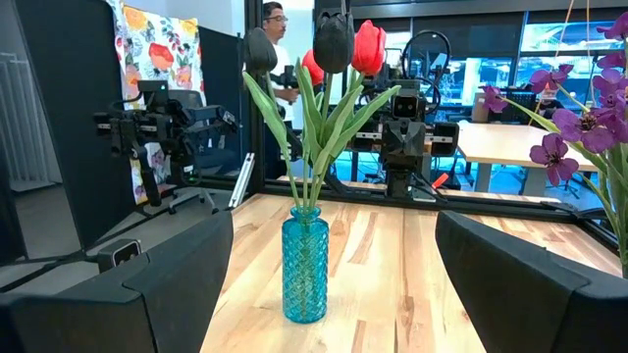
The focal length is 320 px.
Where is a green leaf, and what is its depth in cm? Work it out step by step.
Position in the image: (363, 116)
Endpoints: (329, 153), (389, 88)
Size in pixels = sqrt((389 - 329)^2 + (153 - 88)^2) = 88 px
Physical size: about 8.9 cm
Depth = focal length * physical size / size in pixels = 320 * 8.9 / 88 = 32.4 cm
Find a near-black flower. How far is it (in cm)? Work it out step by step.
Position in the image: (335, 35)
Endpoints: (314, 42), (353, 43)
Size in pixels = sqrt((353 - 314)^2 + (43 - 42)^2) = 39 px
Physical size: about 3.2 cm
Depth = focal length * physical size / size in pixels = 320 * 3.2 / 39 = 26.3 cm
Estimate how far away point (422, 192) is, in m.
0.776
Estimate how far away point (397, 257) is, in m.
0.524
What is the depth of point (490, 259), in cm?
8.2
